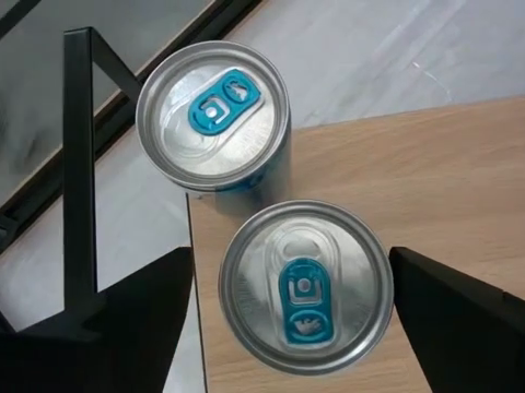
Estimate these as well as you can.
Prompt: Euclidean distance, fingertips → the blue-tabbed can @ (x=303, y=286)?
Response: About 1.2 centimetres

